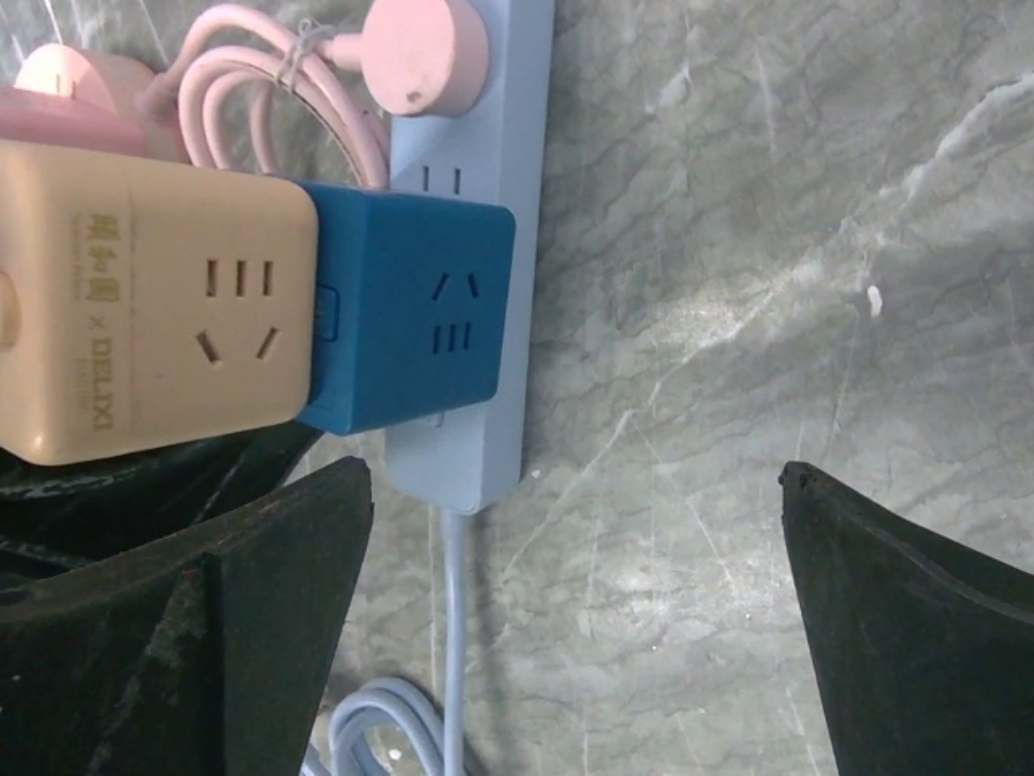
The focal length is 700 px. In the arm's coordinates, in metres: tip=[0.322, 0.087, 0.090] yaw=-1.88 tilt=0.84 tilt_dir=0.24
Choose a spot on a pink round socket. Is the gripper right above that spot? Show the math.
Pink round socket: at (424, 33)
Where the gripper would land: (714, 405)
Offset right in the image: about -0.070 m
Offset up in the image: about 0.106 m
Image right, in the arm's axes = (cos(yaw), sin(yaw)) = (cos(-1.88), sin(-1.88)) = (-0.304, -0.953)
Image up, in the arm's axes = (-sin(yaw), cos(yaw)) = (0.953, -0.304)
Move = offset right * image right + offset up * image up = -0.070 * (-0.304, -0.953) + 0.106 * (0.953, -0.304) = (0.122, 0.034) m
Goal = tip + move = (0.322, 0.087) + (0.122, 0.034) = (0.444, 0.121) m
Distance to move = sqrt(0.122^2 + 0.034^2) = 0.127 m
Lined up (within 0.02 m)? 0.127 >= 0.02, so no
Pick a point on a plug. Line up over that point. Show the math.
Plug: at (414, 251)
Where the gripper would land: (714, 405)
Offset right in the image: about -0.053 m
Offset up in the image: about 0.046 m
Image right, in the arm's axes = (cos(yaw), sin(yaw)) = (cos(-1.88), sin(-1.88)) = (-0.304, -0.953)
Image up, in the arm's axes = (-sin(yaw), cos(yaw)) = (0.953, -0.304)
Move = offset right * image right + offset up * image up = -0.053 * (-0.304, -0.953) + 0.046 * (0.953, -0.304) = (0.060, 0.037) m
Goal = tip + move = (0.322, 0.087) + (0.060, 0.037) = (0.382, 0.124) m
Distance to move = sqrt(0.060^2 + 0.037^2) = 0.070 m
Lined up before moving (within 0.02 m)? 0.070 >= 0.02, so no
